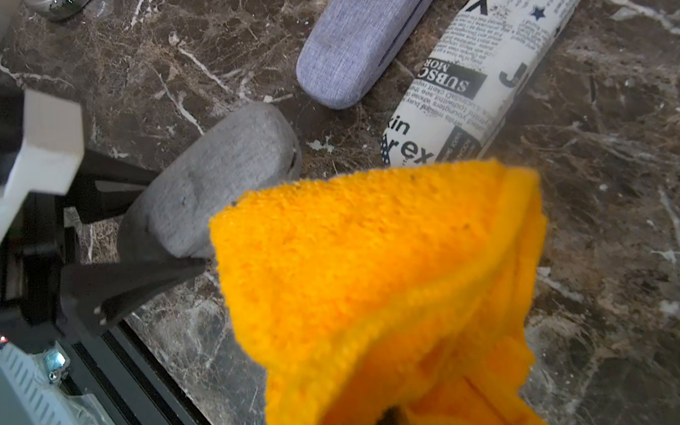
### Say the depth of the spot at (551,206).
Around 0.209 metres.

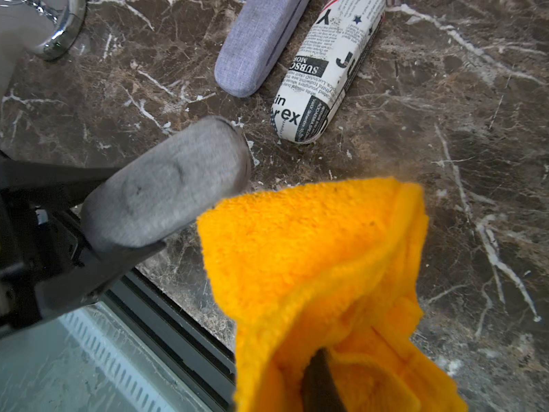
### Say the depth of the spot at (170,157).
Around 0.169 metres.

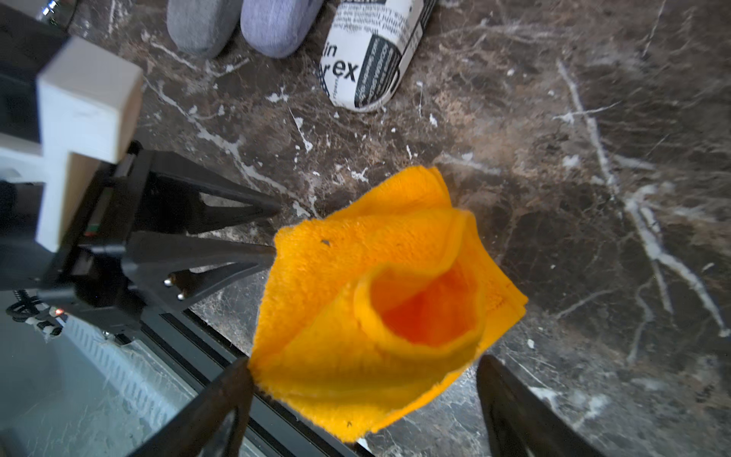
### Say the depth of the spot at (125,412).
Around 0.294 metres.

